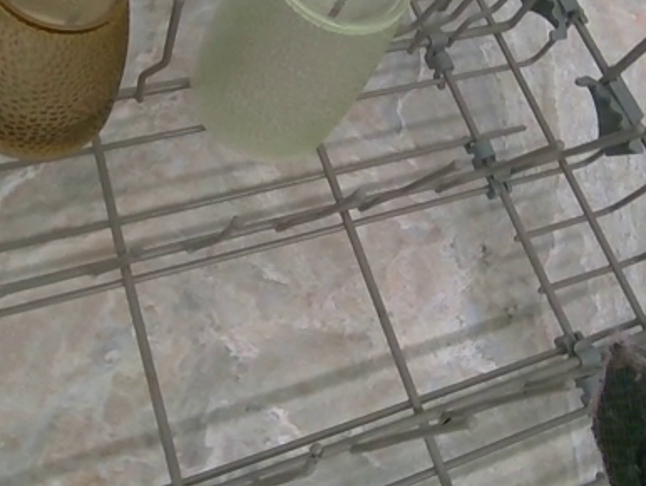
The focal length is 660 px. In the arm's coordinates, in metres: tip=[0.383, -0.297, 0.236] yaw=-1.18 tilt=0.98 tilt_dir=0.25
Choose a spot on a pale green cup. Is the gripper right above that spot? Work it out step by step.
Pale green cup: pixel (305, 22)
Where the gripper would land: (180, 467)
Gap right in the picture ~ 0.024 m
Gap up in the picture ~ 0.135 m
Picture right, in the arm's axes = (cos(yaw), sin(yaw)) = (cos(-1.18), sin(-1.18)) = (0.381, -0.925)
Picture up, in the arm's axes = (-sin(yaw), cos(yaw)) = (0.925, 0.381)
Move = gap right * picture right + gap up * picture up = 0.024 * (0.381, -0.925) + 0.135 * (0.925, 0.381) = (0.134, 0.029) m
Target = tip + move = (0.383, -0.297) + (0.134, 0.029) = (0.517, -0.268) m
Distance to move = sqrt(0.134**2 + 0.029**2) = 0.137 m
Lined up (within 0.02 m)? 0.137 >= 0.02, so no
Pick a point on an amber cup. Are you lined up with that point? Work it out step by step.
Amber cup: pixel (37, 39)
Where the gripper would land: (180, 467)
Gap right in the picture ~ -0.066 m
Gap up in the picture ~ 0.123 m
Picture right, in the arm's axes = (cos(yaw), sin(yaw)) = (cos(-1.18), sin(-1.18)) = (0.381, -0.925)
Picture up, in the arm's axes = (-sin(yaw), cos(yaw)) = (0.925, 0.381)
Move = gap right * picture right + gap up * picture up = -0.066 * (0.381, -0.925) + 0.123 * (0.925, 0.381) = (0.089, 0.108) m
Target = tip + move = (0.383, -0.297) + (0.089, 0.108) = (0.472, -0.189) m
Distance to move = sqrt(0.089**2 + 0.108**2) = 0.140 m
Lined up (within 0.02 m)? 0.140 >= 0.02, so no
